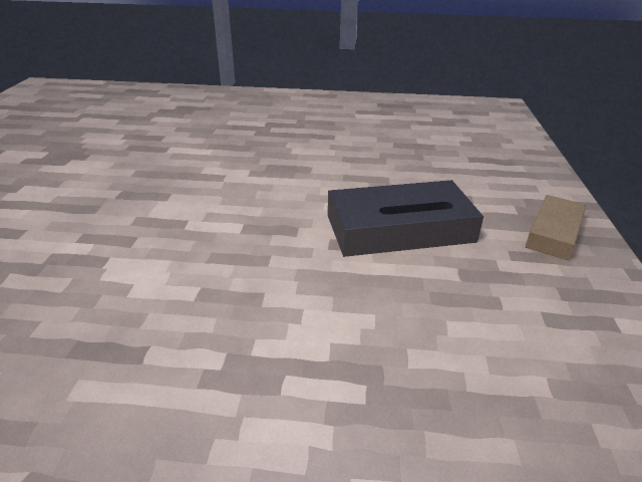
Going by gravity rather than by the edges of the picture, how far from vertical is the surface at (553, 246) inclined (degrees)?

0

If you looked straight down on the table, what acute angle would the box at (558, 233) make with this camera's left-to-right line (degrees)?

59

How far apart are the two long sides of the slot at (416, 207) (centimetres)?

1.1

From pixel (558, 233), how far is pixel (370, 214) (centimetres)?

14.3

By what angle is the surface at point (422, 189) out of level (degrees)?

0

